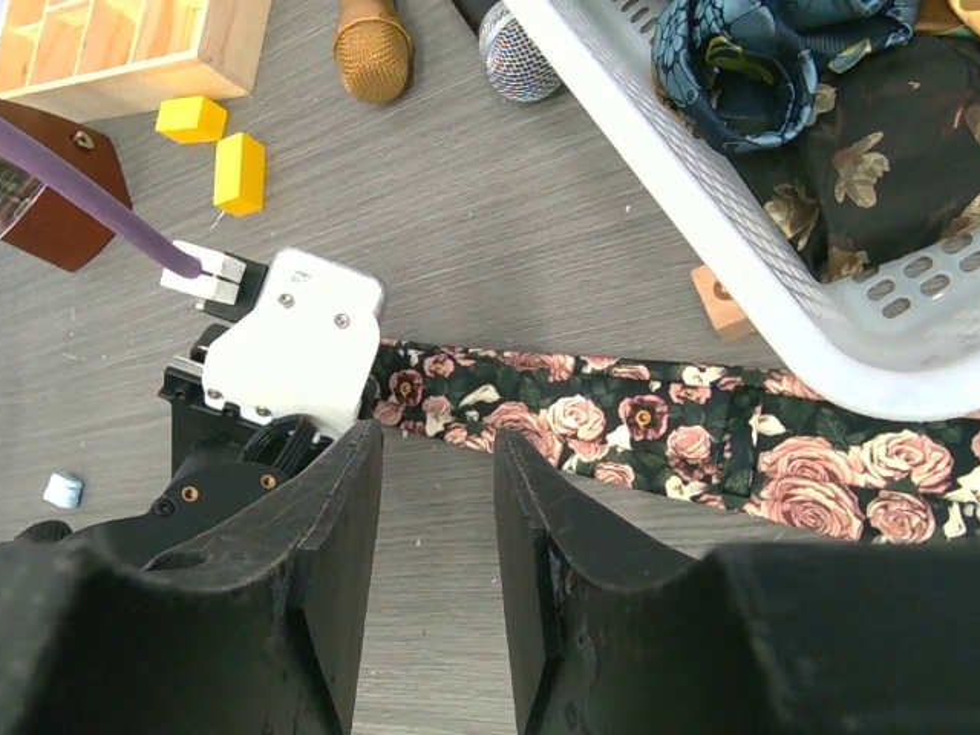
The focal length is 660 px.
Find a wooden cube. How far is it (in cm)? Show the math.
Pixel: (241, 153)
Opposite edges: (238, 216), (241, 134)
Apparent size = √((241 - 238)² + (216 - 134)²) = 82 px
True size ≈ 5.7 cm
Depth = focal length · true size / apparent size = 660 · 5.7 / 82 = 45.9 cm
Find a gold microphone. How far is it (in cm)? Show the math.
Pixel: (372, 42)
Opposite edges: (334, 52), (411, 52)
Apparent size = 411 - 334 = 77 px
True size ≈ 4.7 cm
Depth = focal length · true size / apparent size = 660 · 4.7 / 77 = 40.3 cm
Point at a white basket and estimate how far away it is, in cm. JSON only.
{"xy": [917, 340], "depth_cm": 26.2}
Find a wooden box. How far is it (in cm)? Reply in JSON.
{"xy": [97, 57], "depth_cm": 55.9}
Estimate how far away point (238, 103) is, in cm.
51.0
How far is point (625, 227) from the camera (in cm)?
33.9
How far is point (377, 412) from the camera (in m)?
0.391
